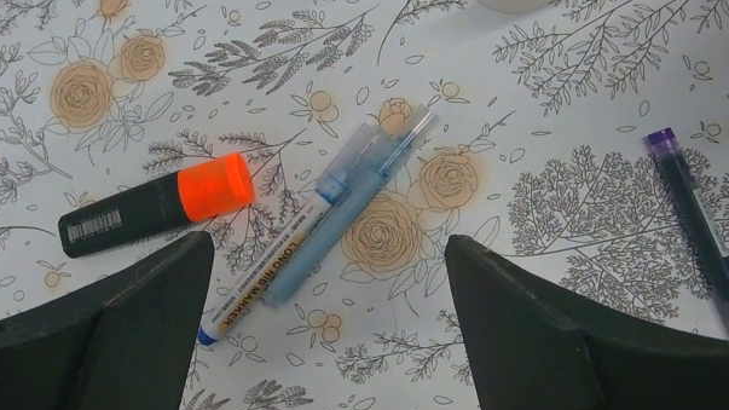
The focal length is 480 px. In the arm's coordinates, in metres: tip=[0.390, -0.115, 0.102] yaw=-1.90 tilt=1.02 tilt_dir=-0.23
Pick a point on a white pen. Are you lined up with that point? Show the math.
White pen: at (335, 182)
Spot straight below the gripper: (355, 247)
Gap right in the image ≈ -0.008 m
Gap up in the image ≈ 0.030 m
Image right, in the arm's axes = (cos(yaw), sin(yaw)) = (cos(-1.90), sin(-1.90)) = (-0.323, -0.946)
Image up, in the arm's axes = (-sin(yaw), cos(yaw)) = (0.946, -0.323)
Move = gap right · image right + gap up · image up = -0.008 · (-0.323, -0.946) + 0.030 · (0.946, -0.323) = (0.031, -0.002) m
New position = tip + move = (0.390, -0.115) + (0.031, -0.002) = (0.421, -0.117) m
Distance to move = √(0.031² + (-0.002)²) = 0.031 m
Lined up (within 0.02 m)? 0.031 ≥ 0.02, so no
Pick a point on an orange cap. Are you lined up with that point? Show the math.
Orange cap: at (214, 188)
Spot straight below the gripper: (355, 247)
Gap right in the image ≈ -0.066 m
Gap up in the image ≈ 0.027 m
Image right, in the arm's axes = (cos(yaw), sin(yaw)) = (cos(-1.90), sin(-1.90)) = (-0.323, -0.946)
Image up, in the arm's axes = (-sin(yaw), cos(yaw)) = (0.946, -0.323)
Move = gap right · image right + gap up · image up = -0.066 · (-0.323, -0.946) + 0.027 · (0.946, -0.323) = (0.047, 0.054) m
New position = tip + move = (0.390, -0.115) + (0.047, 0.054) = (0.437, -0.061) m
Distance to move = √(0.047² + 0.054²) = 0.072 m
Lined up (within 0.02 m)? 0.072 ≥ 0.02, so no
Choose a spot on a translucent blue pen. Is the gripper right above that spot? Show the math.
Translucent blue pen: at (386, 157)
Spot straight below the gripper: (355, 247)
Gap right in the image ≈ 0.016 m
Gap up in the image ≈ 0.041 m
Image right, in the arm's axes = (cos(yaw), sin(yaw)) = (cos(-1.90), sin(-1.90)) = (-0.323, -0.946)
Image up, in the arm's axes = (-sin(yaw), cos(yaw)) = (0.946, -0.323)
Move = gap right · image right + gap up · image up = 0.016 · (-0.323, -0.946) + 0.041 · (0.946, -0.323) = (0.034, -0.028) m
New position = tip + move = (0.390, -0.115) + (0.034, -0.028) = (0.424, -0.143) m
Distance to move = √(0.034² + (-0.028)²) = 0.044 m
Lined up (within 0.02 m)? 0.044 ≥ 0.02, so no
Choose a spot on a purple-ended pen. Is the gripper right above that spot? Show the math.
Purple-ended pen: at (700, 227)
Spot straight below the gripper: (355, 247)
Gap right in the image ≈ 0.147 m
Gap up in the image ≈ 0.008 m
Image right, in the arm's axes = (cos(yaw), sin(yaw)) = (cos(-1.90), sin(-1.90)) = (-0.323, -0.946)
Image up, in the arm's axes = (-sin(yaw), cos(yaw)) = (0.946, -0.323)
Move = gap right · image right + gap up · image up = 0.147 · (-0.323, -0.946) + 0.008 · (0.946, -0.323) = (-0.040, -0.142) m
New position = tip + move = (0.390, -0.115) + (-0.040, -0.142) = (0.350, -0.257) m
Distance to move = √((-0.040)² + (-0.142)²) = 0.148 m
Lined up (within 0.02 m)? 0.148 ≥ 0.02, so no
